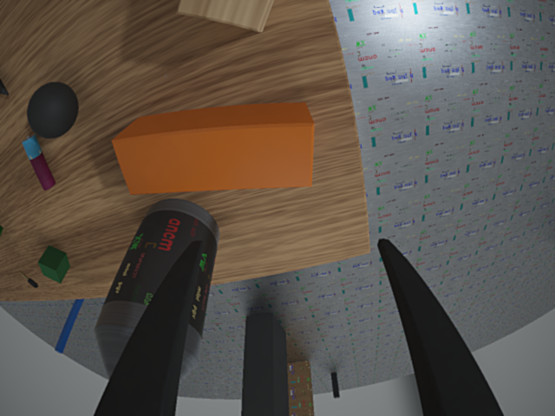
Question: Estimate the distance from the camera to the ball near (52, 110). Give it in cm.
Answer: 11.4 cm.

Question: Of the battery near (38, 162) and the key near (29, 281), which is a longer way from the camera?
Answer: The key.

Question: Next: the cube near (54, 263) or the block near (218, 149), which is closer to the camera?
Answer: The block.

Question: Tell me the distance from the viewpoint to point (401, 104). Give it in cm.
Answer: 84.1 cm.

Question: Please tell me the depth of the bottle near (149, 270) as seen from the camera. Give it in cm.
Answer: 14.2 cm.

Question: What's nearer the camera in this picture, point (92, 192) or point (329, 69)?
Answer: Point (329, 69).

Question: If I'm looking through this camera, how far away is point (519, 239), in cm?
Answer: 134.8 cm.

